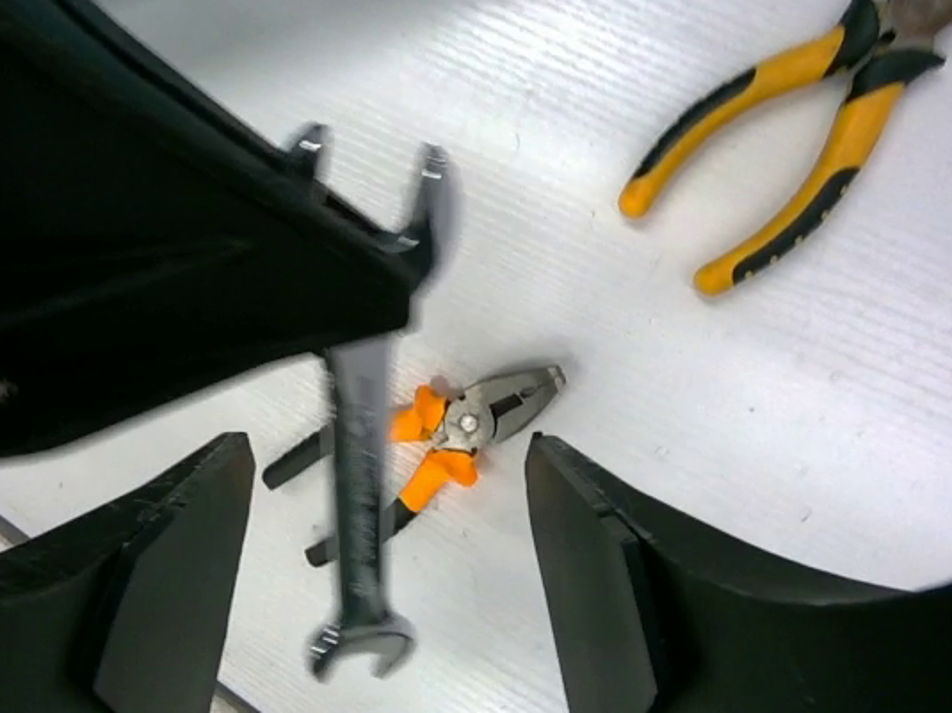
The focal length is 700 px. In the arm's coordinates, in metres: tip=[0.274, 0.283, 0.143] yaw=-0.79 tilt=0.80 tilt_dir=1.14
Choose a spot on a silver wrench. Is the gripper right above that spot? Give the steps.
Silver wrench: at (362, 390)
Where the gripper would land: (511, 362)
Offset right in the picture ≈ -0.006 m
Offset up in the picture ≈ 0.012 m (measured parallel to the ground, though from here the point appears below the landing spot)
Picture right, in the arm's axes = (cos(yaw), sin(yaw)) = (cos(-0.79), sin(-0.79)) = (0.704, -0.710)
Picture up, in the arm's axes = (-sin(yaw), cos(yaw)) = (0.710, 0.704)
Move = offset right · picture right + offset up · picture up = -0.006 · (0.704, -0.710) + 0.012 · (0.710, 0.704) = (0.004, 0.013) m
Goal = tip + move = (0.274, 0.283) + (0.004, 0.013) = (0.278, 0.296) m
Length of the move = √(0.004² + 0.013²) = 0.014 m
Lined up (within 0.02 m)? 0.014 < 0.02, so yes
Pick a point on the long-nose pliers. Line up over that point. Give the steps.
Long-nose pliers: at (465, 424)
Where the gripper would land: (511, 362)
Offset right in the picture ≈ -0.015 m
Offset up in the picture ≈ -0.023 m
Picture right, in the arm's axes = (cos(yaw), sin(yaw)) = (cos(-0.79), sin(-0.79)) = (0.704, -0.710)
Picture up, in the arm's axes = (-sin(yaw), cos(yaw)) = (0.710, 0.704)
Move = offset right · picture right + offset up · picture up = -0.015 · (0.704, -0.710) + (-0.023) · (0.710, 0.704) = (-0.027, -0.006) m
Goal = tip + move = (0.274, 0.283) + (-0.027, -0.006) = (0.247, 0.277) m
Length of the move = √((-0.027)² + (-0.006)²) = 0.028 m
Lined up before the move (within 0.02 m)? 0.028 ≥ 0.02, so no
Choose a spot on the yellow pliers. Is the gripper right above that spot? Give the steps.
Yellow pliers: at (883, 38)
Where the gripper would land: (511, 362)
Offset right in the picture ≈ 0.116 m
Offset up in the picture ≈ 0.107 m
Picture right, in the arm's axes = (cos(yaw), sin(yaw)) = (cos(-0.79), sin(-0.79)) = (0.704, -0.710)
Picture up, in the arm's axes = (-sin(yaw), cos(yaw)) = (0.710, 0.704)
Move = offset right · picture right + offset up · picture up = 0.116 · (0.704, -0.710) + 0.107 · (0.710, 0.704) = (0.158, -0.007) m
Goal = tip + move = (0.274, 0.283) + (0.158, -0.007) = (0.432, 0.276) m
Length of the move = √(0.158² + (-0.007)²) = 0.158 m
Lined up (within 0.02 m)? 0.158 ≥ 0.02, so no
